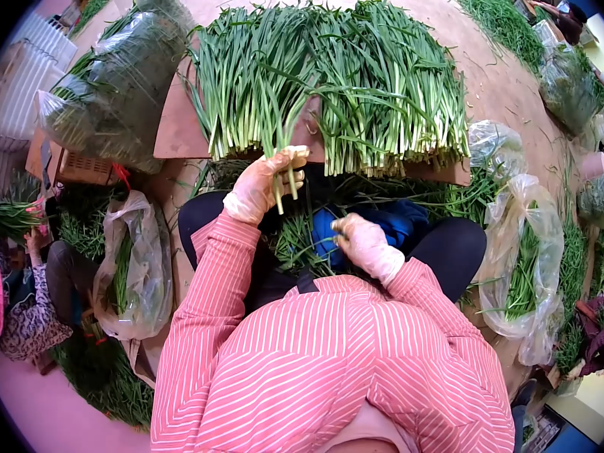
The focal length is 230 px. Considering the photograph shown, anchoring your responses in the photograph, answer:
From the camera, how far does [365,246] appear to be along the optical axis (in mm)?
361

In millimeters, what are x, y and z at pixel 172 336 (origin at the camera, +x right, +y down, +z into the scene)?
(-177, 146, 252)

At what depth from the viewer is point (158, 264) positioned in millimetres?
745

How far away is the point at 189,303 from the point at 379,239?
315 millimetres

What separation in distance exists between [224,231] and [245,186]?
68 millimetres

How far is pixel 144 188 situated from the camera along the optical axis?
83.4 cm

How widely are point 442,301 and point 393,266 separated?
10.2 cm

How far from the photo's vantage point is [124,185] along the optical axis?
0.84 metres

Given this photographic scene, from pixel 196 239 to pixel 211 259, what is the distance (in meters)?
0.06

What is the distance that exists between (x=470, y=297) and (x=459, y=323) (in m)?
0.72

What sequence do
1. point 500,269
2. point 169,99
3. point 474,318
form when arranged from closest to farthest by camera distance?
1. point 169,99
2. point 500,269
3. point 474,318

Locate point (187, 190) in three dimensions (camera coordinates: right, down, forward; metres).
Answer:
(-0.451, -0.142, 0.824)

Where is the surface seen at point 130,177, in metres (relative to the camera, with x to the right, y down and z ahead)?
(-0.790, -0.224, 0.835)

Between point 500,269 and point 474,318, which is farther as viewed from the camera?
point 474,318

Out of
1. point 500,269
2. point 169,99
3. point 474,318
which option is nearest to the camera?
point 169,99

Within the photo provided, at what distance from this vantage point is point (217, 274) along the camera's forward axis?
0.30m

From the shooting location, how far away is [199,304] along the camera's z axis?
0.29 m

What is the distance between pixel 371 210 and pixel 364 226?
0.622 feet

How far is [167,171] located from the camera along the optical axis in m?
0.81

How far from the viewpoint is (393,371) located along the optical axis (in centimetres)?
16.6

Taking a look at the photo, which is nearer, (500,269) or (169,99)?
(169,99)

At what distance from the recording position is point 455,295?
39.0cm
